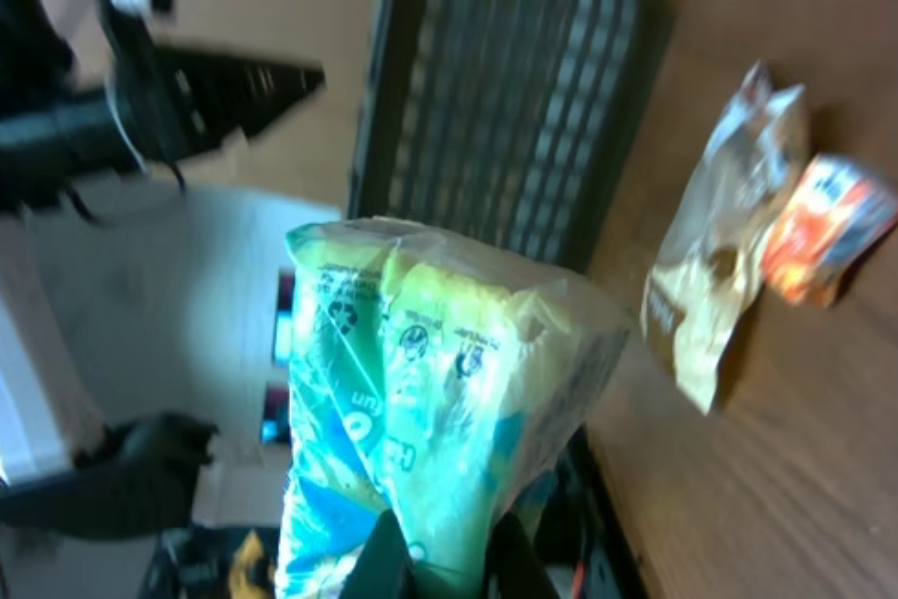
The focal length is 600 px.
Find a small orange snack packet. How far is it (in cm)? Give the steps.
Pixel: (847, 207)
Opposite edges: (786, 298), (866, 173)
Apparent size = √((866 − 786)² + (298 − 173)²) = 148 px
Real size ≈ 7.7 cm
Distance = focal length × real size ÷ apparent size = 600 × 7.7 ÷ 148 = 31.2 cm
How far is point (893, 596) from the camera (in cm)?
28.6
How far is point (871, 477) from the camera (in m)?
0.306
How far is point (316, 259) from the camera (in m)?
0.103
